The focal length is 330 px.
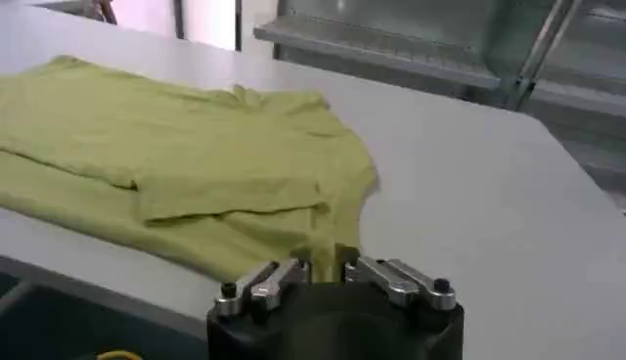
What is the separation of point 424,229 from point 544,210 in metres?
0.173

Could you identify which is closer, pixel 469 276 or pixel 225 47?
pixel 469 276

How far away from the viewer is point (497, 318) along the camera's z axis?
0.250 metres

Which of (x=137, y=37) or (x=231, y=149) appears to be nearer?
(x=231, y=149)

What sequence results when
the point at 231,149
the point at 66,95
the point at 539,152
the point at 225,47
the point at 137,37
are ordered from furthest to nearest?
the point at 225,47 > the point at 137,37 > the point at 539,152 > the point at 66,95 > the point at 231,149

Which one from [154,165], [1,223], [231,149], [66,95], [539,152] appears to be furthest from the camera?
[539,152]

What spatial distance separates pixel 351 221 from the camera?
315 millimetres

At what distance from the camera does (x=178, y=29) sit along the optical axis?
6.180 feet

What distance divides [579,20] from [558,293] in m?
1.358

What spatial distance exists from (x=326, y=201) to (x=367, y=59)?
959mm

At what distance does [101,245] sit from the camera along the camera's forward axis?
0.832 ft

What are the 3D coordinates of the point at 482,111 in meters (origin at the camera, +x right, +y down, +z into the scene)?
(0.327, -0.148, 0.635)

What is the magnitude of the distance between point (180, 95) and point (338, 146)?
0.250 m

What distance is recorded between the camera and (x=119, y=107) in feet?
1.422

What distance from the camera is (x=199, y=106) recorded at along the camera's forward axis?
467 mm

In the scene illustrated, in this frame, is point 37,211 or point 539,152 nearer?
point 37,211

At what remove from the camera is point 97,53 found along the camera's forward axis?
0.586 m

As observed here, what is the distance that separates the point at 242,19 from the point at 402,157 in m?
0.963

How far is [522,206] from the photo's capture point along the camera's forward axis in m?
0.380

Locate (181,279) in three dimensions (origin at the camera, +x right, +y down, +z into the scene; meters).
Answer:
(-0.101, 0.069, 0.240)

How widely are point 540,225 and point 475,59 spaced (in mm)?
1159

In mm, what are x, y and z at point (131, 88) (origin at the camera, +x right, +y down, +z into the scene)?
(-279, -147, 484)

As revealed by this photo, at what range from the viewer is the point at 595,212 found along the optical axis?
395mm
